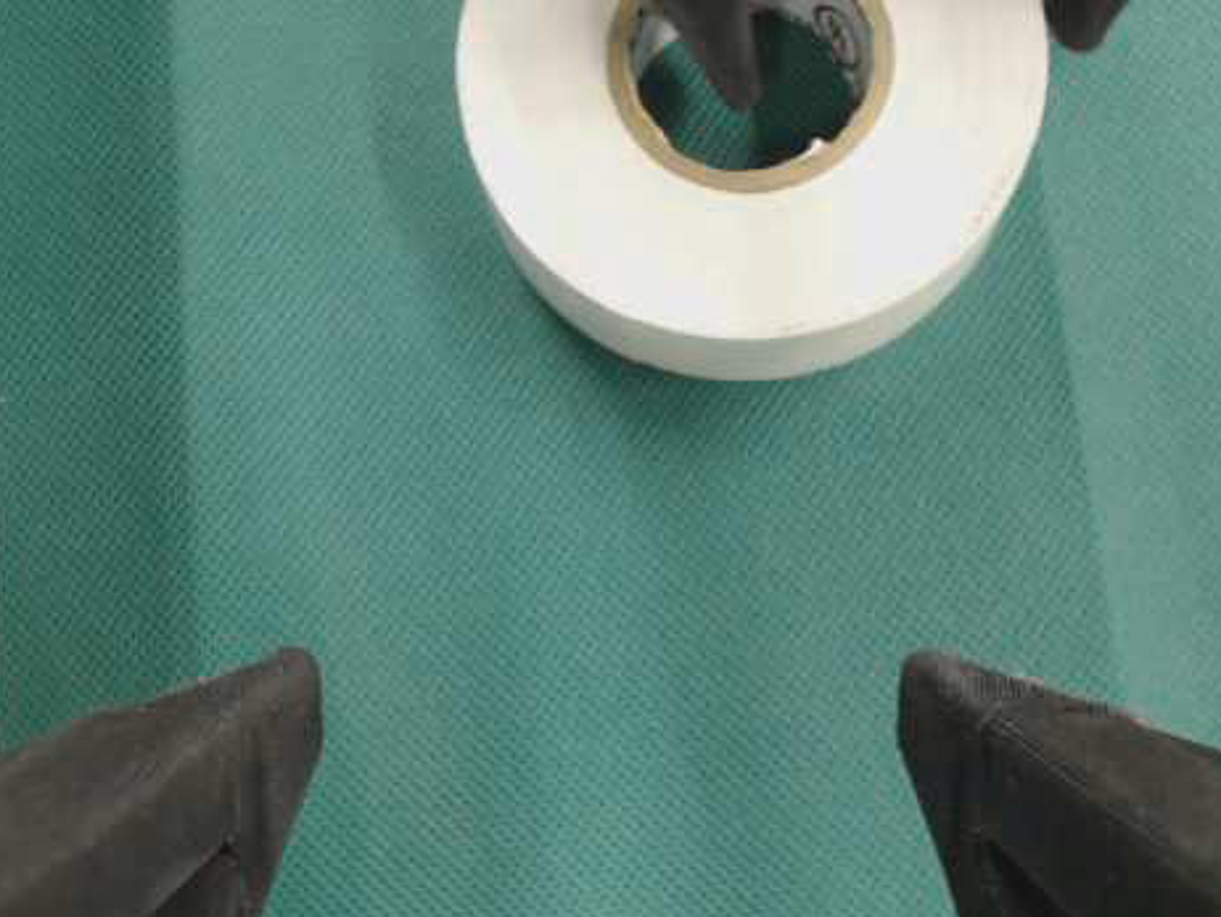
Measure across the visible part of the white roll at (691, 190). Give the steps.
Physical size ≈ 6.6 cm
Endpoints: (487, 190), (1013, 190)
Size in the image = 1013 - 487 = 526 px
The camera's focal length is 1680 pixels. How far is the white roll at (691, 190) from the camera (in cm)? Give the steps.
Distance from the camera = focal length * physical size / size in the image = 1680 * 6.6 / 526 = 21.1 cm
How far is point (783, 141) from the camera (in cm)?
23.2
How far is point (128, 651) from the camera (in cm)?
22.8
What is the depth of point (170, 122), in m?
0.239
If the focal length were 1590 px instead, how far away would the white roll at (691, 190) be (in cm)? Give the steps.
Distance from the camera = focal length * physical size / size in the image = 1590 * 6.6 / 526 = 20.0 cm
